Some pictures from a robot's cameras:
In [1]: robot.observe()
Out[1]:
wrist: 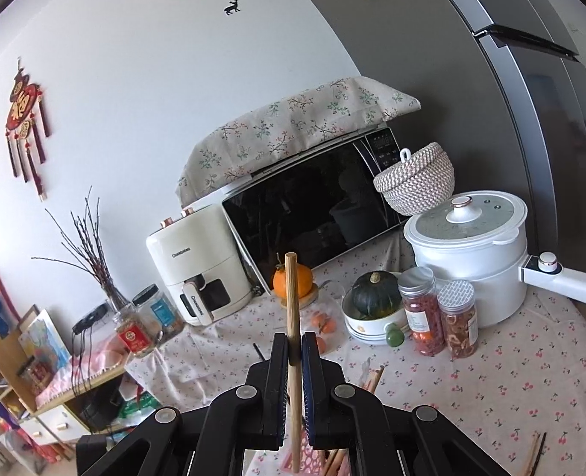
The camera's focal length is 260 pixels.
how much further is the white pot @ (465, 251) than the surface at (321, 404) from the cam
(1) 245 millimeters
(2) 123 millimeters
(1) 245 millimeters
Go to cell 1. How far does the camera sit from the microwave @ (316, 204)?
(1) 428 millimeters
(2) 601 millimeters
(2) 601 millimeters
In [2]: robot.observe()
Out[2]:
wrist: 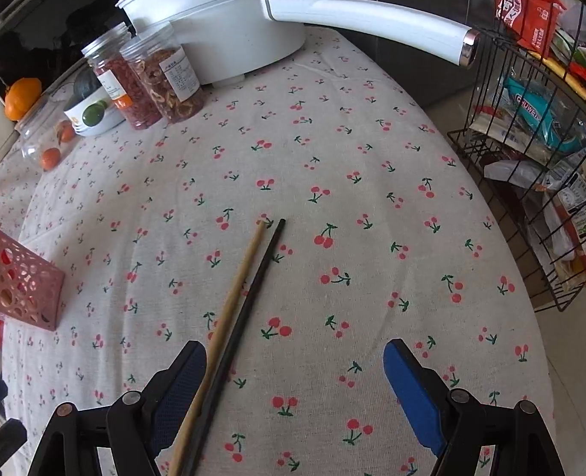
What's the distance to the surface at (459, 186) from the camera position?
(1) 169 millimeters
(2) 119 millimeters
(1) 169 millimeters
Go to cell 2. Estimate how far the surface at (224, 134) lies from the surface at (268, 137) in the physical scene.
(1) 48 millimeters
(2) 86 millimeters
(1) 48 millimeters
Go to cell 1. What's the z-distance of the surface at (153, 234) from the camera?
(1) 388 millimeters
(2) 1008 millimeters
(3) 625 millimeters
(3) 625 millimeters
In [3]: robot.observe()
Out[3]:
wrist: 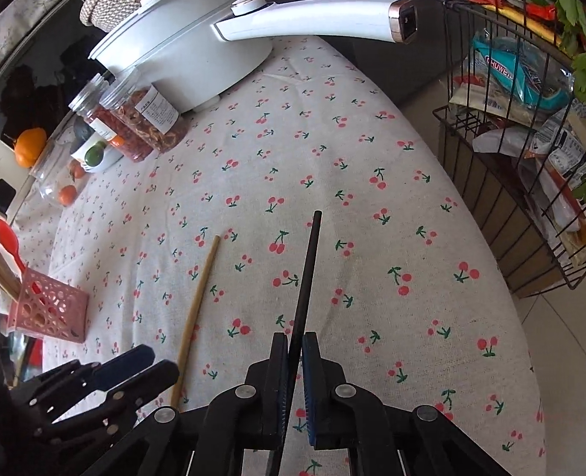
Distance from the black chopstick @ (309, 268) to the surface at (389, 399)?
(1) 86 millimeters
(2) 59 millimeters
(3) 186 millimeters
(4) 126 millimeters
(1) 86 millimeters
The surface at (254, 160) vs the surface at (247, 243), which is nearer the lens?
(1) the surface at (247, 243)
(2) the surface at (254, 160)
(1) the surface at (247, 243)
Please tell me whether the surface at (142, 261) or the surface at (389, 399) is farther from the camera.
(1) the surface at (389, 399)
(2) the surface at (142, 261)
(2) the surface at (142, 261)
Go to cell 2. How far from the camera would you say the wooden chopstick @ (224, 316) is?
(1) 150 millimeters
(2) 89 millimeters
(1) 150 millimeters
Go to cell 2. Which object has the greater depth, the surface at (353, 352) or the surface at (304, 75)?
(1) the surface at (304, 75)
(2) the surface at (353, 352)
(1) the surface at (304, 75)
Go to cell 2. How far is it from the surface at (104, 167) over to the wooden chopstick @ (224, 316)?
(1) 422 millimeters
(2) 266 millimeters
(2) 266 millimeters
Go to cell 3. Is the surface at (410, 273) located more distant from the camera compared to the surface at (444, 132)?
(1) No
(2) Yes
(1) No
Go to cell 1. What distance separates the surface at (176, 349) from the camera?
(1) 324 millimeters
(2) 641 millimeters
(2) 641 millimeters
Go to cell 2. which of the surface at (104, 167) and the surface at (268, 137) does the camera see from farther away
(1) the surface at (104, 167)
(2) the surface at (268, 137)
(1) the surface at (104, 167)
